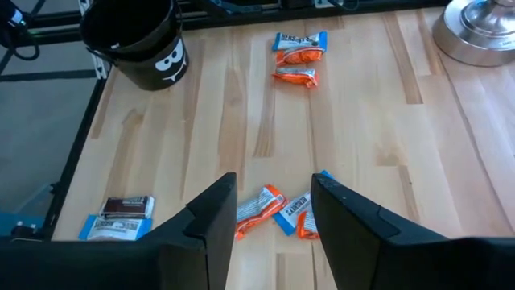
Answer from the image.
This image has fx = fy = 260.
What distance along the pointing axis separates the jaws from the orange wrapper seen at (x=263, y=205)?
around 7.4 inches
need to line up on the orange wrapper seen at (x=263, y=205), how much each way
left: 0.0 inches, then down: 5.3 inches
